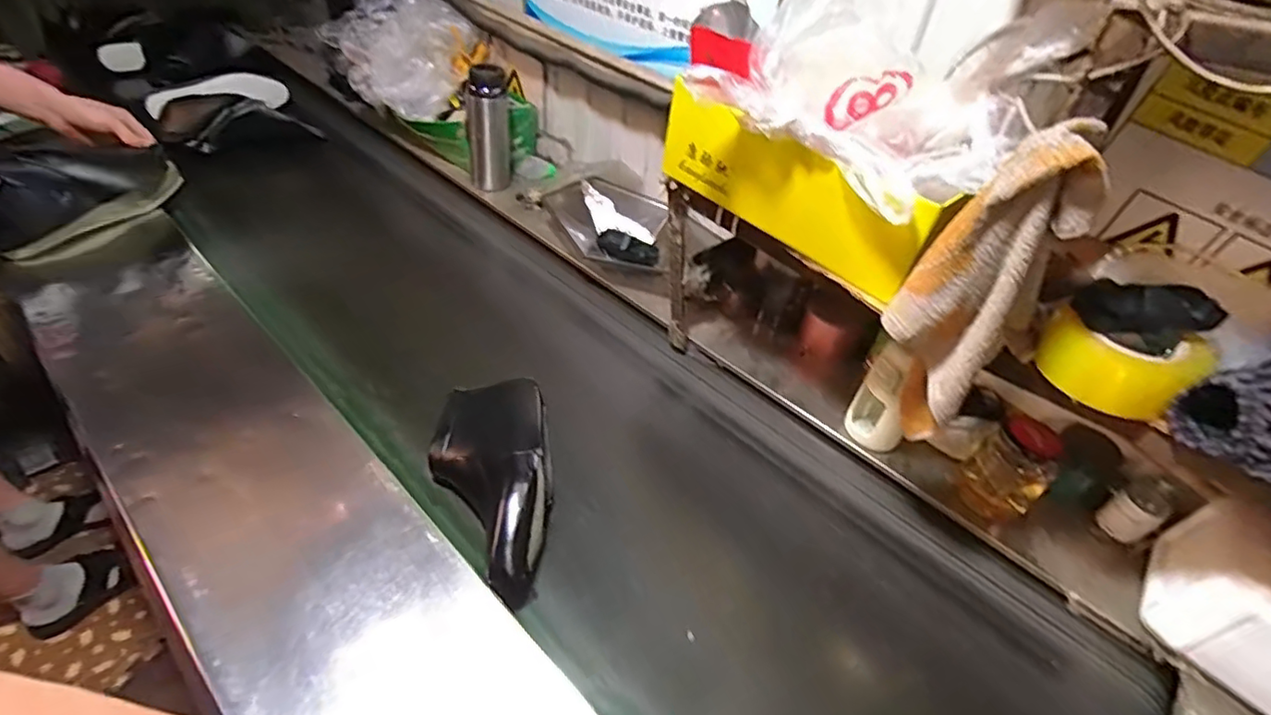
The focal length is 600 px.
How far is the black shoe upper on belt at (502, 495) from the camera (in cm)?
68.8
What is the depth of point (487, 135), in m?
1.15
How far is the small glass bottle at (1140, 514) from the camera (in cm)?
73.4
